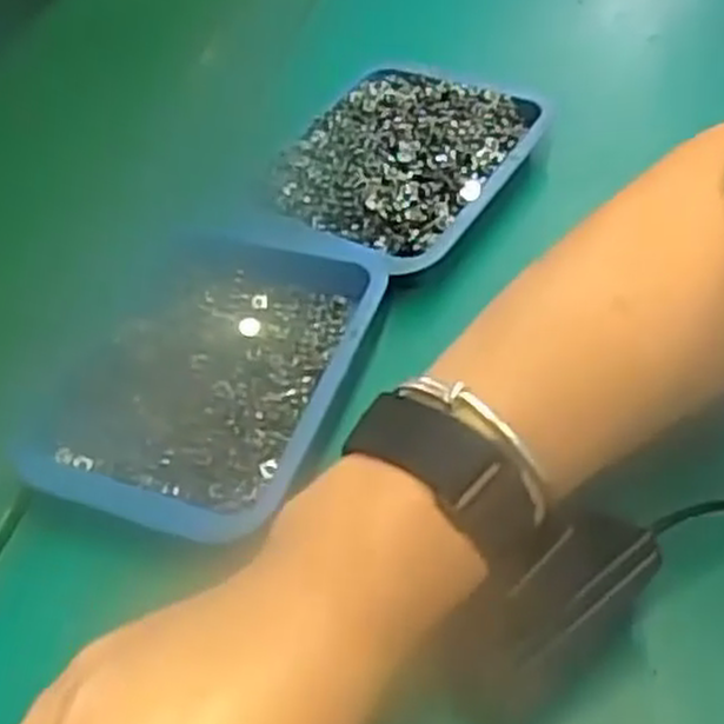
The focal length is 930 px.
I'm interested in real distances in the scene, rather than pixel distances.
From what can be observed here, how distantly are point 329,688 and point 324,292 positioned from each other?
214 mm

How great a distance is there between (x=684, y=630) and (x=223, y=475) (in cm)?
16.9

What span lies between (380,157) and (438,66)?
301 mm

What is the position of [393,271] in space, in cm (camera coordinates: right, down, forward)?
(1.3, -4.0, 40.9)

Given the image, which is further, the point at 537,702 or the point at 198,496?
the point at 198,496

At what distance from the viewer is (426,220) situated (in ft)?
1.414

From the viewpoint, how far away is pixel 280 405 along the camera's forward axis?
0.377 metres

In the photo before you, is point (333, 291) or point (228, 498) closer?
point (228, 498)

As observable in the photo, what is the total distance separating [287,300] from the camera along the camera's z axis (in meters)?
0.422

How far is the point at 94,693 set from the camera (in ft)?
0.805

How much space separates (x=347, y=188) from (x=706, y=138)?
6.77 inches

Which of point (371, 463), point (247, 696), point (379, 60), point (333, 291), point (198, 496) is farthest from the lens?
point (379, 60)

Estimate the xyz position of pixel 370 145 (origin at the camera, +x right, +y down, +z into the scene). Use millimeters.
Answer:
(4, -108, 458)

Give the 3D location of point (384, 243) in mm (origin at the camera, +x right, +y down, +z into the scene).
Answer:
(10, -55, 426)

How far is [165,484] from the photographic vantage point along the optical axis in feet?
1.149

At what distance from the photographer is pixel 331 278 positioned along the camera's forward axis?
1.382ft

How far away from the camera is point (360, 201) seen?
43.6 centimetres

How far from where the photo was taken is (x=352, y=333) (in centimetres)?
38.5

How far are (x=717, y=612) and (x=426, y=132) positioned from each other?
0.255 m

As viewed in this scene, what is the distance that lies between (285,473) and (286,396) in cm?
3.8

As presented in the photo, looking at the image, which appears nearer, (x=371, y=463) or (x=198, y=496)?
(x=371, y=463)

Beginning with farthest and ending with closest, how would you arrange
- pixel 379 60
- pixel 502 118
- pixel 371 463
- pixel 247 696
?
pixel 379 60 > pixel 502 118 > pixel 371 463 > pixel 247 696

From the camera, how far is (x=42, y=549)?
0.373 meters
